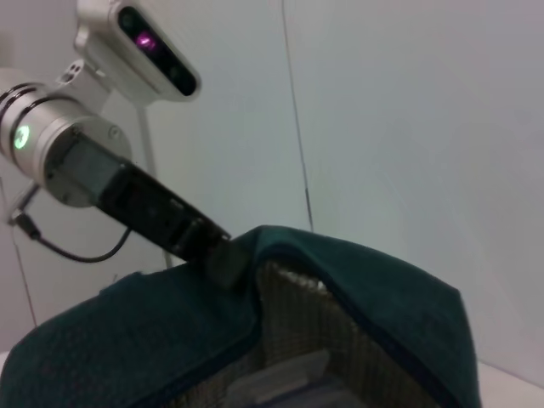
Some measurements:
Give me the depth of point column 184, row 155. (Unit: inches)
Roughly 44.0 inches.
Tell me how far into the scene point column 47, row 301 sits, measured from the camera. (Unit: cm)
154.3 centimetres or so.
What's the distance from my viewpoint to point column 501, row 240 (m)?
I'd say 0.449 metres.
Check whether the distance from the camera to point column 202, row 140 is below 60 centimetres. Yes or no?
no
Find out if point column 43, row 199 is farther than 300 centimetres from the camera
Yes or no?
no
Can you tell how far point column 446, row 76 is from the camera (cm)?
I'd say 45.2 centimetres.
